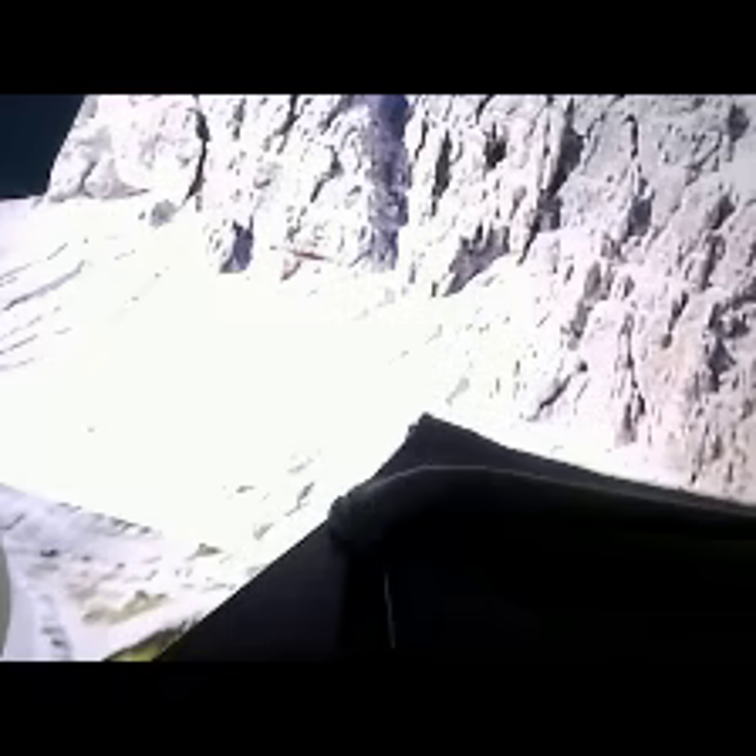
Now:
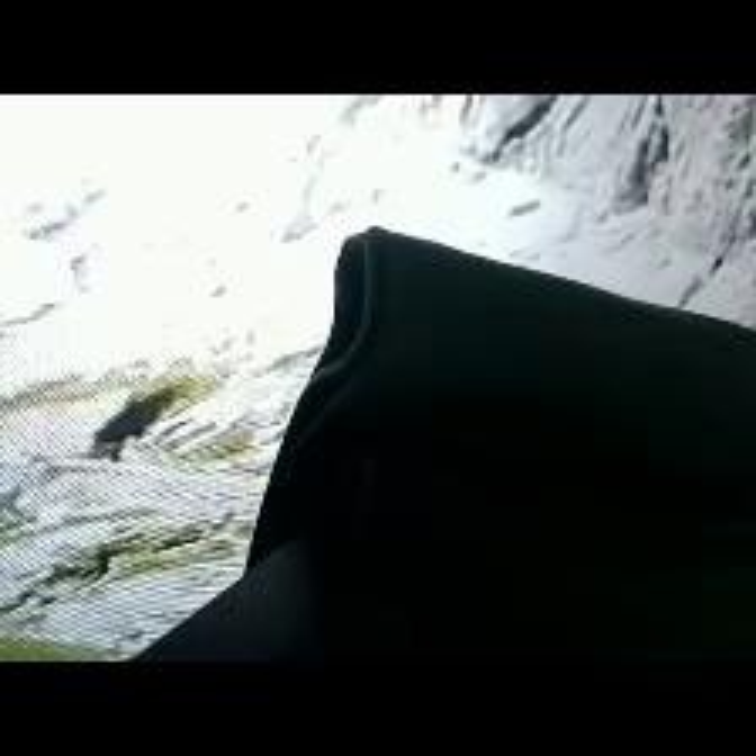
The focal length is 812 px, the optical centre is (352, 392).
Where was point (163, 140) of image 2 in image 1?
[313, 416]
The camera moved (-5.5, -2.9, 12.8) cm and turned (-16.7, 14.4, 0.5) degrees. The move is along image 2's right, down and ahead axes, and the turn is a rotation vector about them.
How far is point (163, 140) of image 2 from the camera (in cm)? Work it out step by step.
Match in image 1: (313, 416)
Lens distortion: small
Corrected for the turn = (313, 416) rotated by (16.7, -14.4, -0.5) degrees = (94, 170)
Disparity in x = 94 − 163 = -69 px
Pixels from centre = 94 − 352 = -258 px
Depth = (focal length × move right − pixels from centre × move ahead) / disparity = (812 × (-5.5) − (-258) × 12.8) / (-69) = (-4466 − (-3302.4)) / (-69) = -1163.6 / (-69) = 16.9 cm
